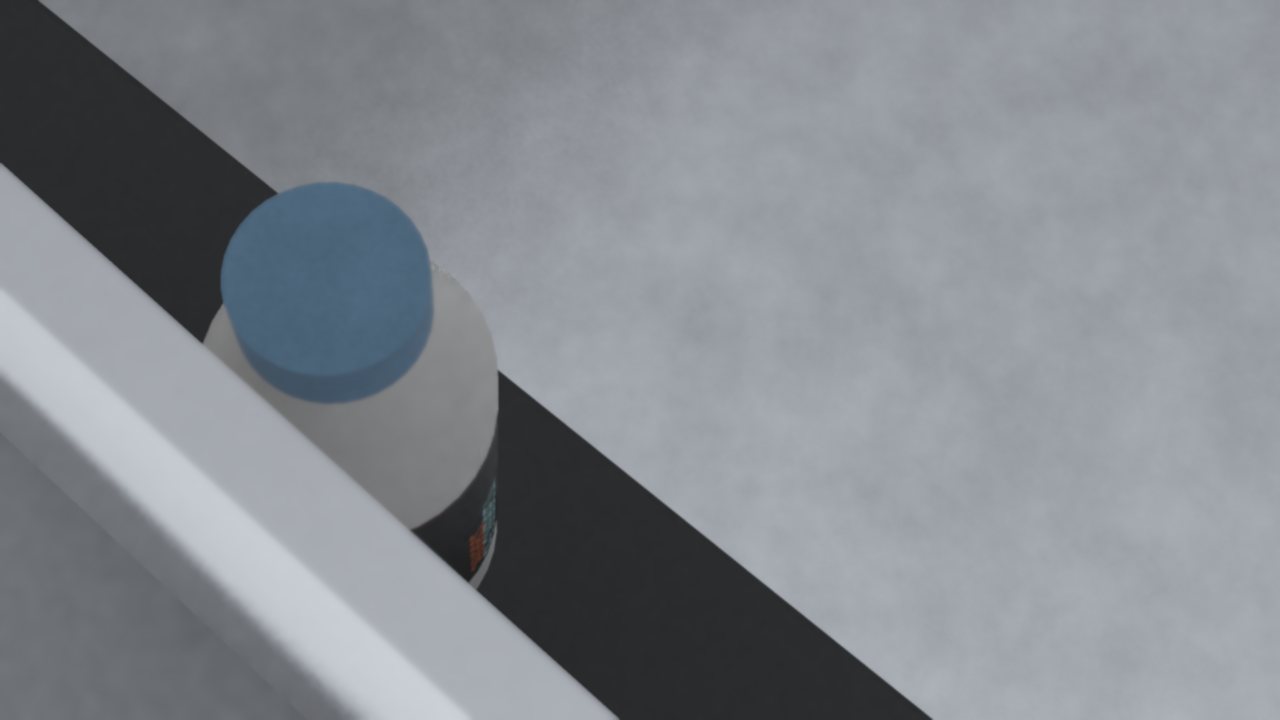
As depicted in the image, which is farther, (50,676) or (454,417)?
(50,676)

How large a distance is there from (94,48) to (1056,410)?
89.0 cm

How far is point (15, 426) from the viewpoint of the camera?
1.126 feet

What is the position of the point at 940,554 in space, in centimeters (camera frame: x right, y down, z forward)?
(19.1, 12.4, 118.5)

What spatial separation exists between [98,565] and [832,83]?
0.963 meters

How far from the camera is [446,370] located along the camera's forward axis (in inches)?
11.50

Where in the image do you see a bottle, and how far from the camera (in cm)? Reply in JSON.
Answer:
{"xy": [369, 359], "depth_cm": 26.4}

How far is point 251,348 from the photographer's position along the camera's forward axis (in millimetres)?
264

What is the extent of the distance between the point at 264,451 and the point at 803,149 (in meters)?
1.114

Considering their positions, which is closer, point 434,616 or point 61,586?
point 434,616

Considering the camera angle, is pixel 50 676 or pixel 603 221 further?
pixel 603 221

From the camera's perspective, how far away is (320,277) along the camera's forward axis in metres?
0.268

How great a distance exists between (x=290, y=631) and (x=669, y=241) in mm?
1007

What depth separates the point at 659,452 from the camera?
1194 millimetres

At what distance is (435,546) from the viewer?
335mm

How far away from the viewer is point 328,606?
18.8 centimetres

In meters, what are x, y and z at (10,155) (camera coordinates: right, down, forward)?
(-0.144, -0.047, 0.426)

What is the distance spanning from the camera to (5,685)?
383 mm
